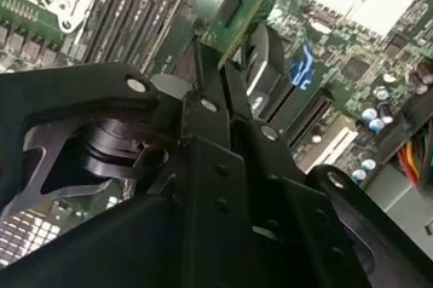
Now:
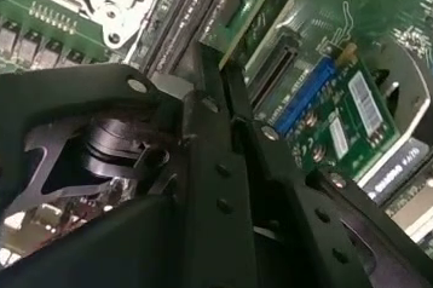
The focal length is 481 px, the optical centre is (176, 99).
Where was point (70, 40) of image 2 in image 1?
[34, 26]
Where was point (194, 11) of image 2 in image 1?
[125, 3]
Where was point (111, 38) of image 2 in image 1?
[65, 24]
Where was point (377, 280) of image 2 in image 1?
on the gripper
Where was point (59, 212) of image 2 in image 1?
hidden
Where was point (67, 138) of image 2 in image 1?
on the gripper
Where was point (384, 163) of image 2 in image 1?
hidden
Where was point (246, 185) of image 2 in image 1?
on the gripper
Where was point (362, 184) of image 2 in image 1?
hidden
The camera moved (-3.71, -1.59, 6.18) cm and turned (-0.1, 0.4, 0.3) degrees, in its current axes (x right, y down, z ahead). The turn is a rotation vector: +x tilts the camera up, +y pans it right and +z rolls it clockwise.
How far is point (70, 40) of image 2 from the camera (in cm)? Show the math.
Same point in image 1: (34, 26)
Lens distortion: small
With the camera's turn undone = (34, 26) rotated by (0.1, -0.4, -0.3) degrees = (30, 26)
Shift in x = 30 - 70 = -40 px
Pixels from centre = 30 - 176 = -146 px
Depth = (focal length * move right - pixels from centre * move ahead) / shift = (481 * (-3.71) - (-146) * 6.18) / (-40) = (-1784.51 - (-902.28)) / (-40) = -882.23 / (-40) = 22.1 cm
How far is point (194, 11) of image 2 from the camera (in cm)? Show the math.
Same point in image 1: (125, 3)
Lens distortion: small
With the camera's turn undone = (125, 3) rotated by (0.1, -0.4, -0.3) degrees = (121, 2)
Shift in x = 121 - 194 = -73 px
Pixels from centre = 121 - 176 = -55 px
Depth = (focal length * move right - pixels from centre * move ahead) / shift = (481 * (-3.71) - (-55) * 6.18) / (-73) = (-1784.51 - (-339.9)) / (-73) = -1444.61 / (-73) = 19.8 cm
